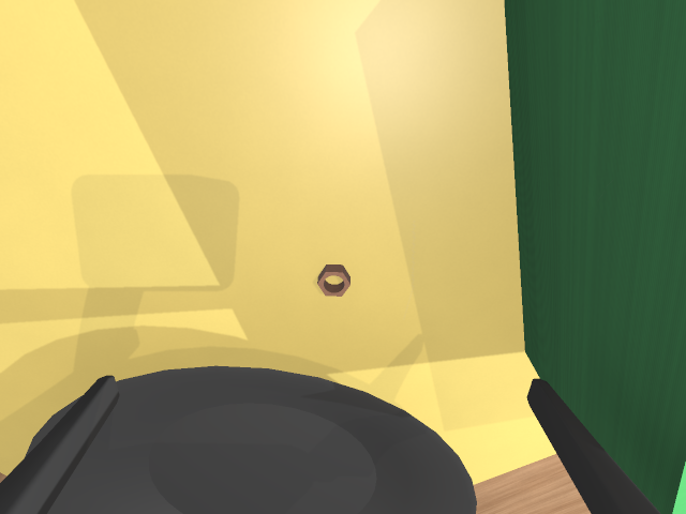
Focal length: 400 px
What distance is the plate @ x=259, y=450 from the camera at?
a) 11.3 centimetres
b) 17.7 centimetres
b
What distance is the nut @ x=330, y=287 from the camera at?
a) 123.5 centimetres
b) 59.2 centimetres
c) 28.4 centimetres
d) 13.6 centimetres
d
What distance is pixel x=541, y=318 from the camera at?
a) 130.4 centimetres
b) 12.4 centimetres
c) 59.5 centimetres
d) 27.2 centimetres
b
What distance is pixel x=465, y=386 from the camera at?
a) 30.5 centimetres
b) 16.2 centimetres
b
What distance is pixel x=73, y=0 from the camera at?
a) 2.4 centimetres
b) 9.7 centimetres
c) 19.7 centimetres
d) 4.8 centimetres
b
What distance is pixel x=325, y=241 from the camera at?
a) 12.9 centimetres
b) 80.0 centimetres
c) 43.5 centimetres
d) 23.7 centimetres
a
